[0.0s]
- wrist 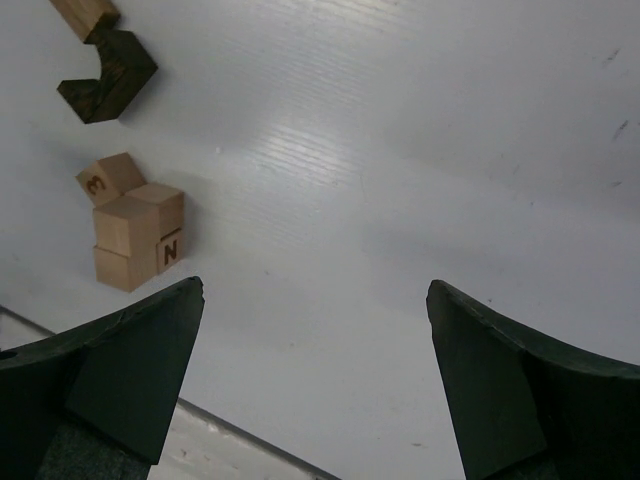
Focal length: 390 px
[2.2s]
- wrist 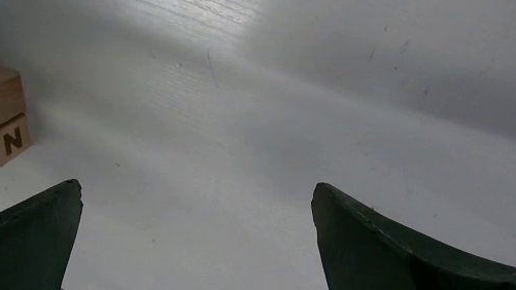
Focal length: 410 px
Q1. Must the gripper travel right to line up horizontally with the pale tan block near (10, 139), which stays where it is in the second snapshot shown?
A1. nope

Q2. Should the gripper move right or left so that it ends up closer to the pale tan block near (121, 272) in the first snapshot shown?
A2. left

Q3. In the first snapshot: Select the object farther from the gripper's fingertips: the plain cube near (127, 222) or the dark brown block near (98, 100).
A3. the dark brown block

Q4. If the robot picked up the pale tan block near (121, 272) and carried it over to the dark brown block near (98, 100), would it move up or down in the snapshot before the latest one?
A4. up

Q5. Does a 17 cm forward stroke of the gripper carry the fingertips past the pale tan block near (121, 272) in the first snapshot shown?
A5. yep

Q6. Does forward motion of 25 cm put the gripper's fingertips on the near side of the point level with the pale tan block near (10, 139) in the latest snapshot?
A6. nope

